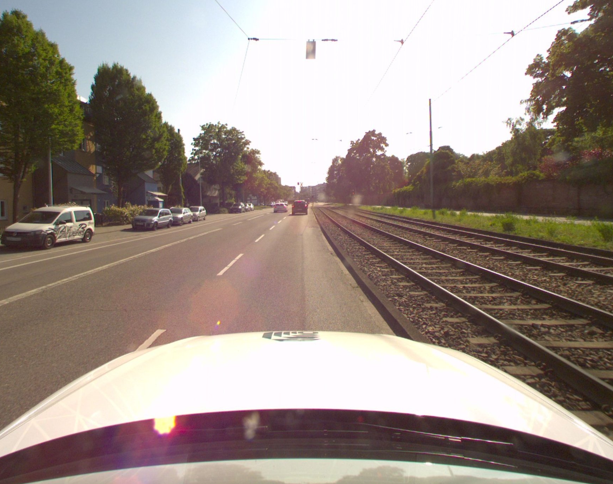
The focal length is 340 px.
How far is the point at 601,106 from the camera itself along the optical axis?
18.1 metres

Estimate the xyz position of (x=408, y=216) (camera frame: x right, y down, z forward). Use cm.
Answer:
(726, -193, 2525)

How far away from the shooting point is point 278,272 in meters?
7.59

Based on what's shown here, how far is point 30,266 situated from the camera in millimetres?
9232

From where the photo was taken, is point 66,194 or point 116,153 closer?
point 66,194

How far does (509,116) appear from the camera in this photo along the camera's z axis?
47328 mm

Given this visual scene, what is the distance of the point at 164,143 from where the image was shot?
3063cm

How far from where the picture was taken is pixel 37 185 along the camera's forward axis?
881 inches

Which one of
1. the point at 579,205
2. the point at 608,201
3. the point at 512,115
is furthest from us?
the point at 512,115

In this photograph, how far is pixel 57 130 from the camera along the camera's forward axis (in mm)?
17362

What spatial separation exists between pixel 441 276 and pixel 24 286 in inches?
327

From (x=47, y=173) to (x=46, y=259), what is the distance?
1601 cm

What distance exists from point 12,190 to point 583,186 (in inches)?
1237

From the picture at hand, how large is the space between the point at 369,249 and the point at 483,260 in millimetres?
3182

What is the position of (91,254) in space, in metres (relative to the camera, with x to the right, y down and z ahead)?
(-7.20, 0.39, 11.10)

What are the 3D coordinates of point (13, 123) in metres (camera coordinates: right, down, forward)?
(-15.20, -6.02, 16.21)

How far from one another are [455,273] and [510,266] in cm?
140

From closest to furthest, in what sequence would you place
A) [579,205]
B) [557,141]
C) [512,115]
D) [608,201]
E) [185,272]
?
[185,272]
[608,201]
[579,205]
[557,141]
[512,115]

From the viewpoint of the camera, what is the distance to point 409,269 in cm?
790

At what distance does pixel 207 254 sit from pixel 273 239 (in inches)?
175

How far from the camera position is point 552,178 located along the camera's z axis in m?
21.3

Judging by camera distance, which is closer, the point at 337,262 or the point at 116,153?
the point at 337,262

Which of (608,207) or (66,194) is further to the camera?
(66,194)
